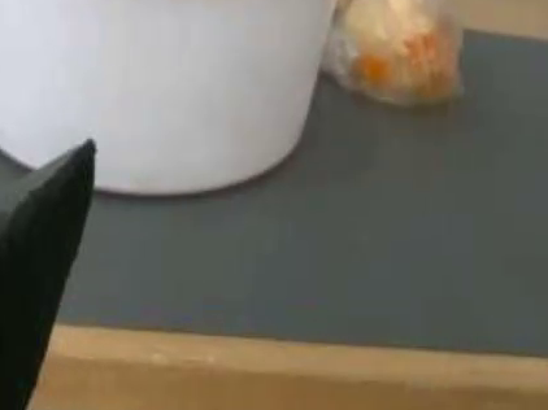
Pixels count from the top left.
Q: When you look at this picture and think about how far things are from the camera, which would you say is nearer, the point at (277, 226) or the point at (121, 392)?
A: The point at (121, 392).
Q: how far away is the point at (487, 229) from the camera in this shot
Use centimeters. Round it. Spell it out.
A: Thirty-two centimetres.
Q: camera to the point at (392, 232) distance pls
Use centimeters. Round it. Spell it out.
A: Thirty-one centimetres.
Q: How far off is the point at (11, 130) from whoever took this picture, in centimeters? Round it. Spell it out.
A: Thirty centimetres.
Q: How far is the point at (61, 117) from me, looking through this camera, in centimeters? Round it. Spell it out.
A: Twenty-eight centimetres.
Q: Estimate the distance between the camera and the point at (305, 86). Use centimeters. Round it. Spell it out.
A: Thirty-three centimetres.
